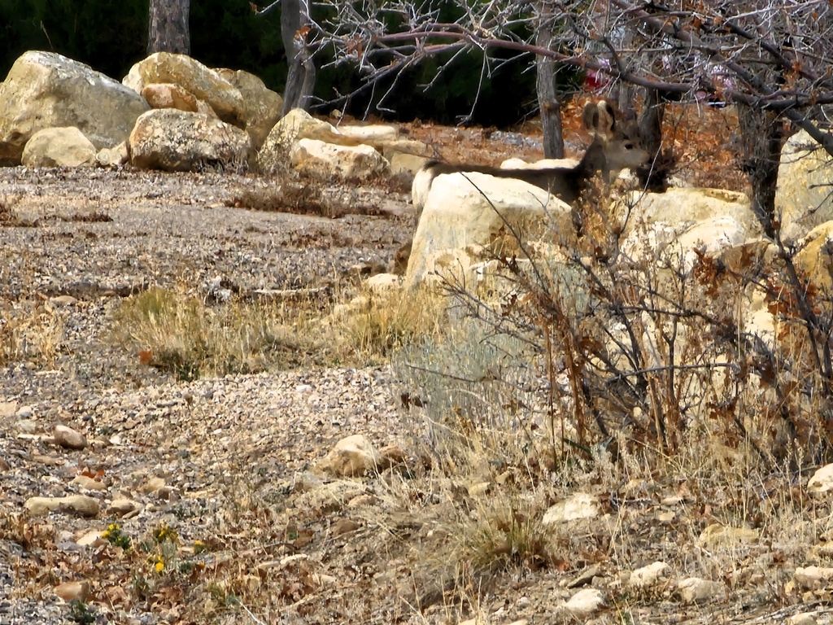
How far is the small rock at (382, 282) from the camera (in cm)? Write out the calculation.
Edge pixels: (366, 285), (399, 278)
Real size ≈ 17.0 cm
Size in pixels = √((399 − 366)² + (285 − 278)²) = 34 px
Focal length ≈ 5500 px
Depth = focal length × real size ÷ size in pixels = 5500 × 17.0 ÷ 34 = 2750.0 cm
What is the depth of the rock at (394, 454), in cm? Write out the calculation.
Edge pixels: (380, 454), (406, 454)
Real size ≈ 10.2 cm
Size in pixels = 406 − 380 = 26 px
Depth = focal length × real size ÷ size in pixels = 5500 × 10.2 ÷ 26 = 2157.7 cm
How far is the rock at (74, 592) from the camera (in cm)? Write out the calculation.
Edge pixels: (54, 591), (90, 590)
Real size ≈ 10.2 cm
Size in pixels = √((90 − 54)² + (591 − 590)²) = 36 px
Depth = focal length × real size ÷ size in pixels = 5500 × 10.2 ÷ 36 = 1558.3 cm
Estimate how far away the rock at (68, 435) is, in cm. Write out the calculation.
Edge pixels: (53, 434), (87, 442)
Real size ≈ 12.7 cm
Size in pixels = √((87 − 53)² + (442 − 434)²) = 35 px
Depth = focal length × real size ÷ size in pixels = 5500 × 12.7 ÷ 35 = 1995.7 cm
